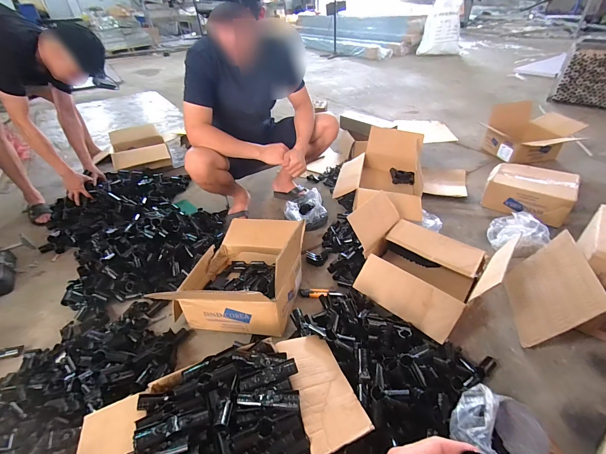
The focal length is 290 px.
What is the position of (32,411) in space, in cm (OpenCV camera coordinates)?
(-64.8, 44.2, 70.6)

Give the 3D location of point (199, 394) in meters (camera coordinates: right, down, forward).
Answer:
(-0.228, 0.371, 0.650)

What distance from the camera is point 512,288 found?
3.376ft

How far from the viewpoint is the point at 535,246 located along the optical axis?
1115 mm

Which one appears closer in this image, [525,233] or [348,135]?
[525,233]

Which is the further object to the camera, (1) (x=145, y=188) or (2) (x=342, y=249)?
(1) (x=145, y=188)

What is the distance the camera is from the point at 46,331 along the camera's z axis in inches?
37.76

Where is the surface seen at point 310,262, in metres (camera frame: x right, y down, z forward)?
(0.031, 0.145, 1.209)

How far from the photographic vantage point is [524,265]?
104.0cm

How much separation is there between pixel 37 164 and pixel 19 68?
2.579ft

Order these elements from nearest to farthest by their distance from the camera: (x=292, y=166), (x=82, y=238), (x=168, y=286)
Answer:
(x=168, y=286) → (x=292, y=166) → (x=82, y=238)

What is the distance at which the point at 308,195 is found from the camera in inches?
58.99

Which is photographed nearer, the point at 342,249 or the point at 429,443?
the point at 429,443

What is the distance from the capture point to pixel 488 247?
1190 millimetres

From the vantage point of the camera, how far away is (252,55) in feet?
3.530

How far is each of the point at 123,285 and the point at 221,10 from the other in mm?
961

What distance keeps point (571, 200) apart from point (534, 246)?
1.077 ft

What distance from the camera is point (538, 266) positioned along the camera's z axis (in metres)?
0.989

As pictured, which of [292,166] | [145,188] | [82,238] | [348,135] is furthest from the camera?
[348,135]

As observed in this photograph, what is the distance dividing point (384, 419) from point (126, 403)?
56.1cm

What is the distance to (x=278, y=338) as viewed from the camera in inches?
34.92

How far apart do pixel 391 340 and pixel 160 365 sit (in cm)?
63.6

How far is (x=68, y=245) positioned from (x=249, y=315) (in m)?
1.011
